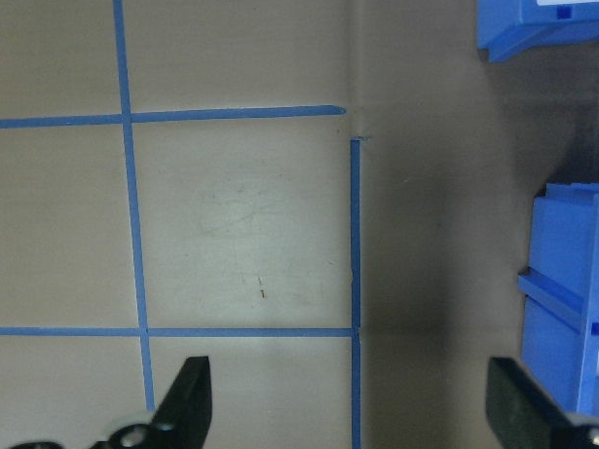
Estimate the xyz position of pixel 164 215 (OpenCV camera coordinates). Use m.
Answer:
(-0.149, -0.010, 0.496)

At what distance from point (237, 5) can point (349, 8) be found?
11.3 centimetres

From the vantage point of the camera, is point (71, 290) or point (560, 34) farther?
point (71, 290)

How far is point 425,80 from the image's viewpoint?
0.449 metres

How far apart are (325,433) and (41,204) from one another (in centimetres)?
41.4

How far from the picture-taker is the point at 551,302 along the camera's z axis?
15.71 inches

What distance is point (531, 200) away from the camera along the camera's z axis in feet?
1.500

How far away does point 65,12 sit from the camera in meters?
0.472

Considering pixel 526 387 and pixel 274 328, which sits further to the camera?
pixel 274 328

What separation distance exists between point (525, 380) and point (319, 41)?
0.403m

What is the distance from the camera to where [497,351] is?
1.590 ft

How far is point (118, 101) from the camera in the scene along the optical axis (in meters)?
0.481

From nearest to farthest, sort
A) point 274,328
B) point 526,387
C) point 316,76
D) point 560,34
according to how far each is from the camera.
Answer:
1. point 526,387
2. point 560,34
3. point 316,76
4. point 274,328

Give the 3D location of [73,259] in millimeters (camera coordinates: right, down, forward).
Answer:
(-257, 40, 514)

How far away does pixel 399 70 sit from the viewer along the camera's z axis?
1.477 feet

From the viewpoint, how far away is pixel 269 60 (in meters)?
0.460

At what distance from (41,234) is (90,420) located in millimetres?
230

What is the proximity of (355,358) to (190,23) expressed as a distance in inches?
15.65

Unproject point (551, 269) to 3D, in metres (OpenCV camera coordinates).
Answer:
(0.233, 0.041, 0.415)

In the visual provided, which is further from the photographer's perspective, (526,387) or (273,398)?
(273,398)

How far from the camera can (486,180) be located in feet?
1.503

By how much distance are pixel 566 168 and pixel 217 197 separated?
0.359 metres

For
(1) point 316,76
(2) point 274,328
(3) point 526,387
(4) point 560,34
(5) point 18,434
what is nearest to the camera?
(3) point 526,387
